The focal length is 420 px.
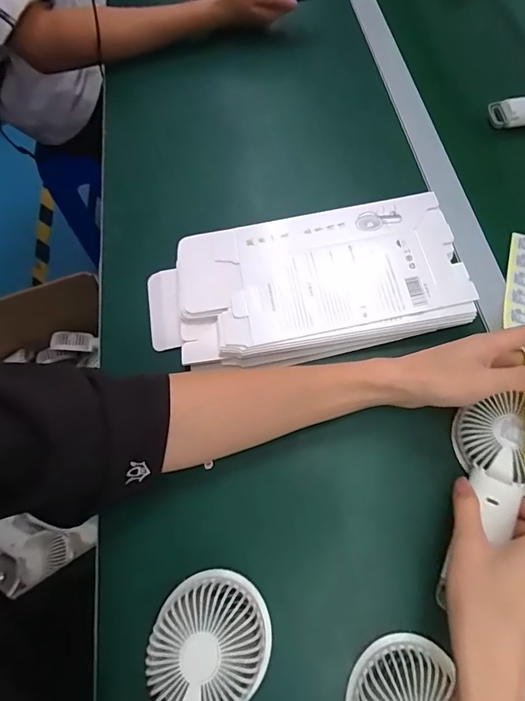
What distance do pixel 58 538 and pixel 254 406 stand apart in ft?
2.180

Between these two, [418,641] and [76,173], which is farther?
[76,173]

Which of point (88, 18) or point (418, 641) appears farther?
point (88, 18)

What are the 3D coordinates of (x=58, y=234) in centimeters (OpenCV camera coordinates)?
(-65.5, -39.3, 141.9)

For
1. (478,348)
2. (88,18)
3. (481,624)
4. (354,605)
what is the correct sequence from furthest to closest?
(88,18)
(354,605)
(478,348)
(481,624)

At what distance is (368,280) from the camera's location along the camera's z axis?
16.41 inches

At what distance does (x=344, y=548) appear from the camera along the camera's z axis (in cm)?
39.0

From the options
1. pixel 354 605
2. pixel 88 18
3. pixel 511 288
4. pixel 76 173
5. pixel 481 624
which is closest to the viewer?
pixel 481 624

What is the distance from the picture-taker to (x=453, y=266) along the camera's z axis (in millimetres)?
411

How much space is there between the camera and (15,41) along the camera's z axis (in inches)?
21.53

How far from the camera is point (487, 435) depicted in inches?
13.83

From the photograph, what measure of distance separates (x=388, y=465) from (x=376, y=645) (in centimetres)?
12.9

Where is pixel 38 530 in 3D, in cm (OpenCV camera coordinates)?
(-39.0, 30.7, 86.7)

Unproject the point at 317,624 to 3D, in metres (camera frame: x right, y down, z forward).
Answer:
(0.049, 0.215, 0.377)

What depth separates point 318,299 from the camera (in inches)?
16.49

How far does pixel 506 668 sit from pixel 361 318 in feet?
0.863

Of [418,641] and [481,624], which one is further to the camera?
[418,641]

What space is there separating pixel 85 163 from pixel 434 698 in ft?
3.316

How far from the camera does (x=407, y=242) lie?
42.3cm

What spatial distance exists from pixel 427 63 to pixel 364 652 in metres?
0.605

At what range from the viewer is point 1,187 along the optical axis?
1.434m

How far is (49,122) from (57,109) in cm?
4.3

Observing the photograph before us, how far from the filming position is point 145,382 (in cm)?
37.3
